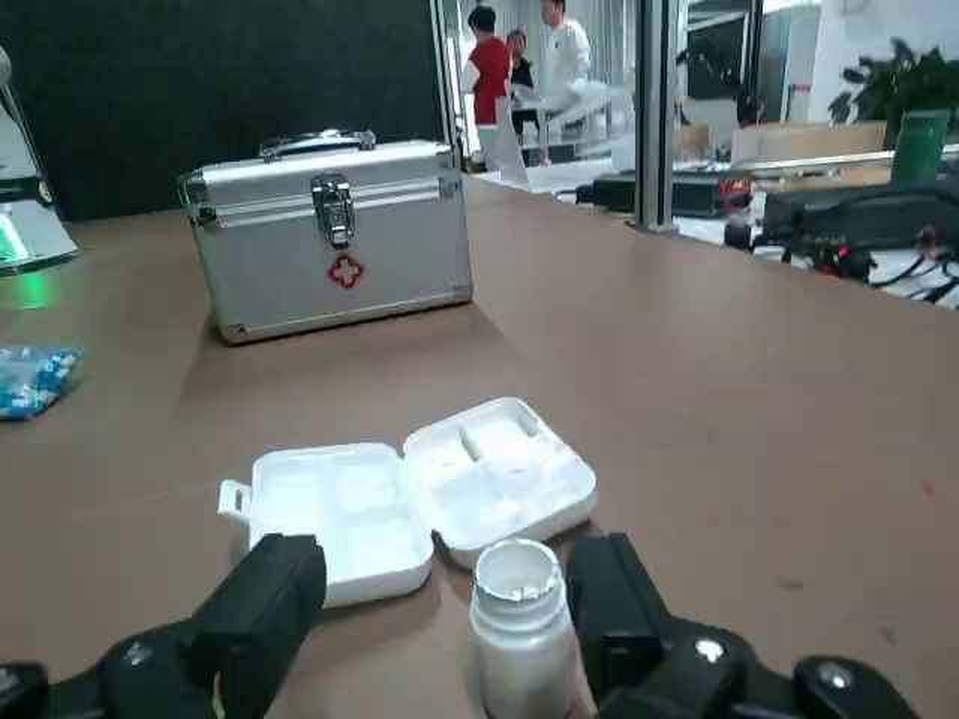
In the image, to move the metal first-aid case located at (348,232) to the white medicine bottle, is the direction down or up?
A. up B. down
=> B
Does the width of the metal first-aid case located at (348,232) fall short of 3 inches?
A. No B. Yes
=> A
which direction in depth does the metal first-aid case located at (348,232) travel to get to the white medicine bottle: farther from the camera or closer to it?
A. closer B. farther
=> A
